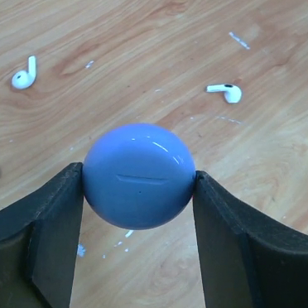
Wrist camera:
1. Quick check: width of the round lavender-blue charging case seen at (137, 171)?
about 4.6 cm
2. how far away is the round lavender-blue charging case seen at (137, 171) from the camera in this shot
about 12.9 cm
